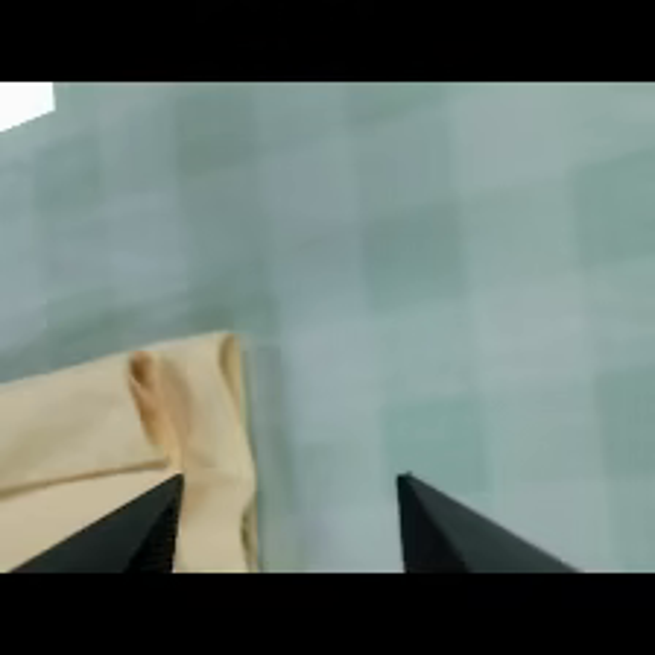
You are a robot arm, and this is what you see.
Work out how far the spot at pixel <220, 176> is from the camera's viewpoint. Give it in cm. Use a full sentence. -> From where the picture was taken, the spot at pixel <220, 176> is about 29.2 cm away.
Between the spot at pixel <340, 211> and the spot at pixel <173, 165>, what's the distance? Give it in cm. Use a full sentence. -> A straight line from the spot at pixel <340, 211> to the spot at pixel <173, 165> would be 8.2 cm long.
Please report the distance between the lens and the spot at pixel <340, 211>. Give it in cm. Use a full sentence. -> The spot at pixel <340, 211> has a depth from the camera of 27.2 cm.
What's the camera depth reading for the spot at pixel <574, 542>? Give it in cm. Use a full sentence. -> Looking through the camera, the spot at pixel <574, 542> is about 24.4 cm away.
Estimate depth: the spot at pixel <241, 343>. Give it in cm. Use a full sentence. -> From the lens, the spot at pixel <241, 343> is about 28.9 cm away.
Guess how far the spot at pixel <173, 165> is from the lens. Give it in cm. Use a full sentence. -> The camera sees the spot at pixel <173, 165> at a depth of 30.0 cm.
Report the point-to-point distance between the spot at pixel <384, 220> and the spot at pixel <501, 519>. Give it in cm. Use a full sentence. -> Going straight from the spot at pixel <384, 220> to the spot at pixel <501, 519> covers 12.3 cm.
